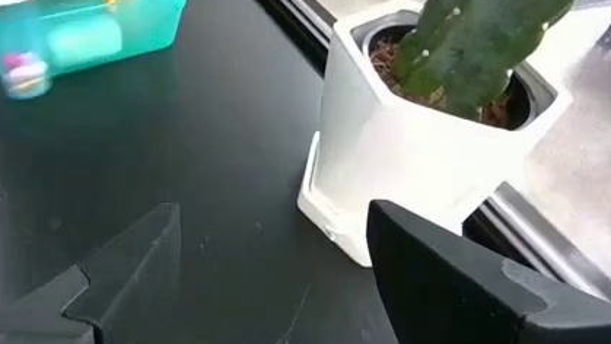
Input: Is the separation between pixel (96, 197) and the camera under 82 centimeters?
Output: Yes
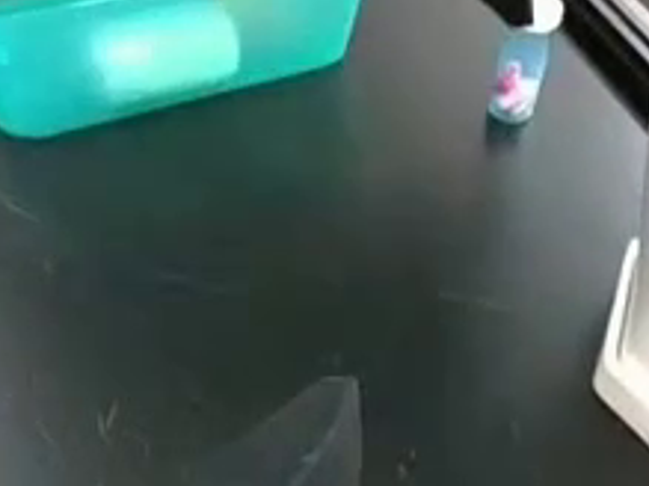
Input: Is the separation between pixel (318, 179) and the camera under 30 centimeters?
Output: No
